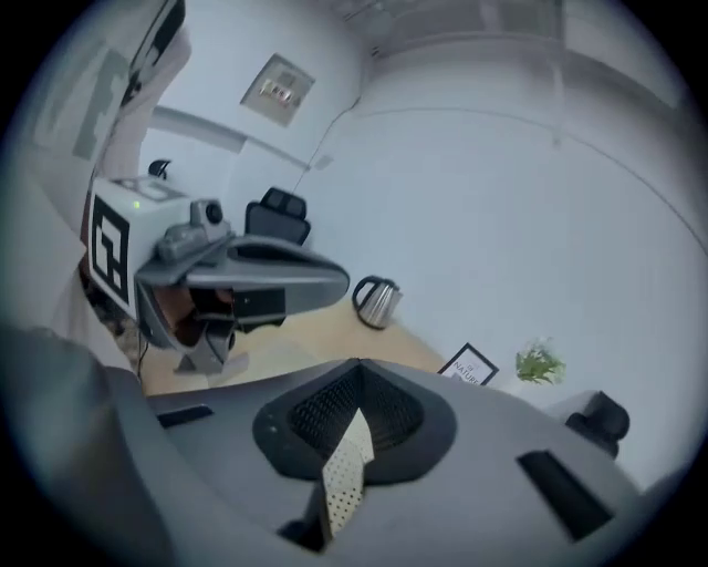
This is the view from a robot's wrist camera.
If I'm looking through this camera, how far away is the spot at pixel (305, 360) in millimeters? 457 mm
How far back from the lens is the spot at pixel (439, 259) in millimeters? 787 mm
I want the one farther from the camera, the spot at pixel (260, 167) or the spot at pixel (374, 315). the spot at pixel (260, 167)
Could you figure out which of the spot at pixel (308, 179) and the spot at pixel (346, 193) is farther away? the spot at pixel (308, 179)
how about the spot at pixel (335, 230), is it farther than 700 mm from the camera yes
